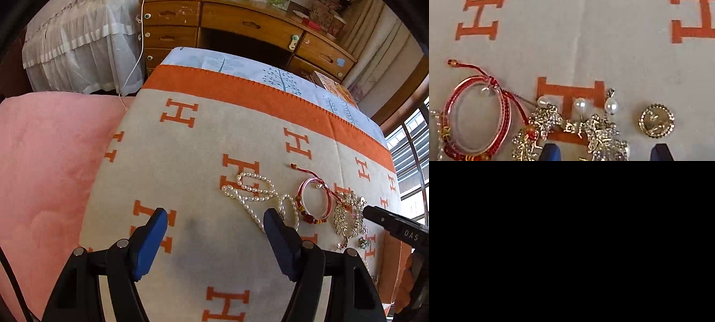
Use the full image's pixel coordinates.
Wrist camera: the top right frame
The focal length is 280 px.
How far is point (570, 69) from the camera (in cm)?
17.7
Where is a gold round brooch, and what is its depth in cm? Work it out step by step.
Pixel: (657, 121)
Edges: (644, 110), (669, 133)
Apparent size = √((669 − 644)² + (133 − 110)²) = 34 px
True size ≈ 2.0 cm
Distance = focal length × true size ÷ apparent size = 280 × 2.0 ÷ 34 = 16.5 cm
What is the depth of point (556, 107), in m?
0.172
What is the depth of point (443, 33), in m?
0.218
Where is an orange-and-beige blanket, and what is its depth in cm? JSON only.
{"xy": [696, 84], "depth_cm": 15.7}
